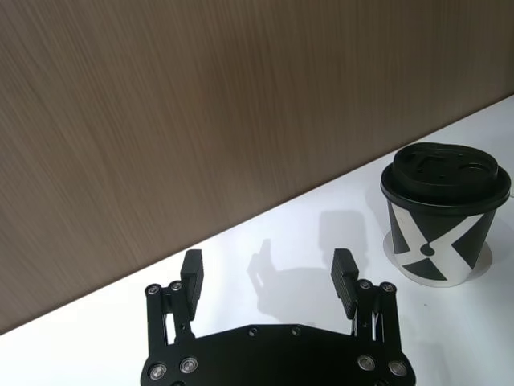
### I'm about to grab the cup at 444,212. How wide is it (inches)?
Approximately 3 inches.

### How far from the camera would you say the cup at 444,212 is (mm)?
Roughly 215 millimeters from the viewpoint.

